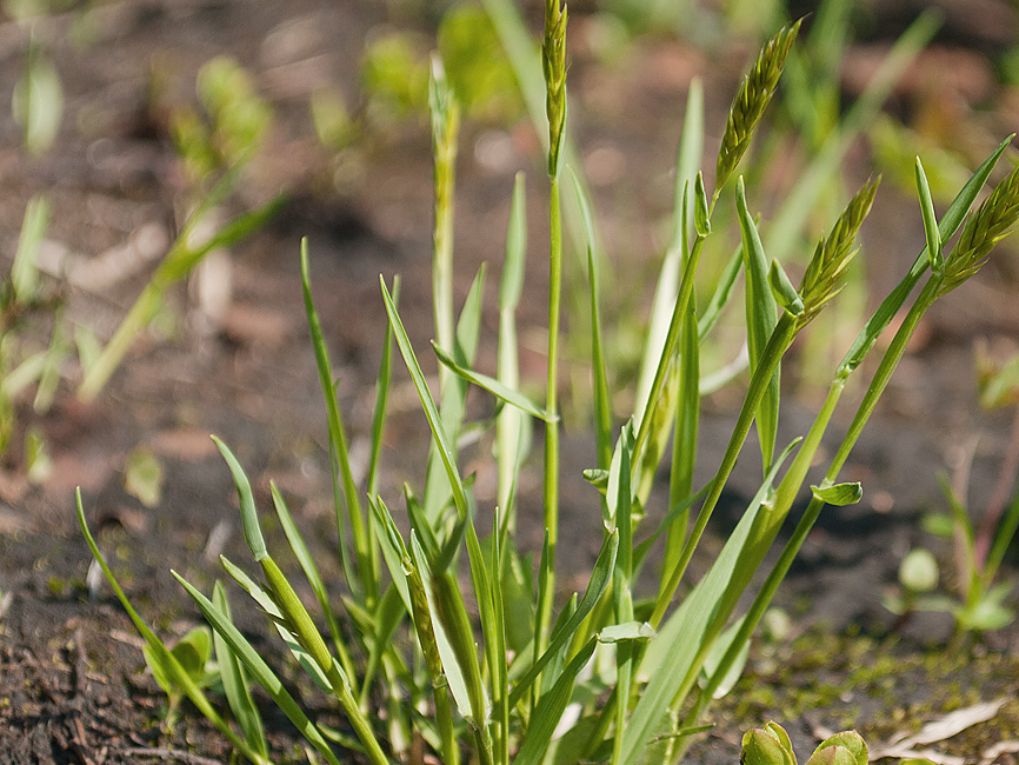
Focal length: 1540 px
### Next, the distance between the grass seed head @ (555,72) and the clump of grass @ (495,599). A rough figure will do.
about 7 centimeters

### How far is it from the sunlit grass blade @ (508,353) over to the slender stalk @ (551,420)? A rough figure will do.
about 3 centimeters

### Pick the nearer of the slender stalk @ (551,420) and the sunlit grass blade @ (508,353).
the slender stalk

